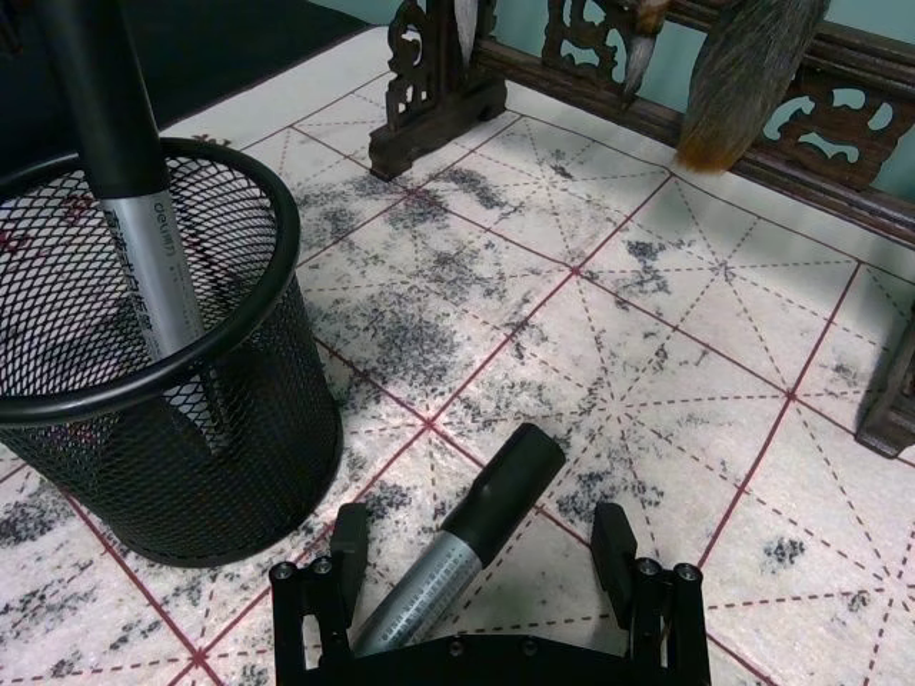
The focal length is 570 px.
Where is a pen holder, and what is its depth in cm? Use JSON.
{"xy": [93, 415], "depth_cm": 10.2}
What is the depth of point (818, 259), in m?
0.26
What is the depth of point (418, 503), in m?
0.19
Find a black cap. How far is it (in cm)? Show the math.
Position in the image: (509, 485)
Endpoints: (466, 542), (547, 435)
Apparent size = √((547 - 466)² + (542 - 435)²) = 134 px
Actual size ≈ 4.4 cm
Depth = focal length × actual size / apparent size = 570 × 4.4 / 134 = 18.7 cm
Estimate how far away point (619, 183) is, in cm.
29.2
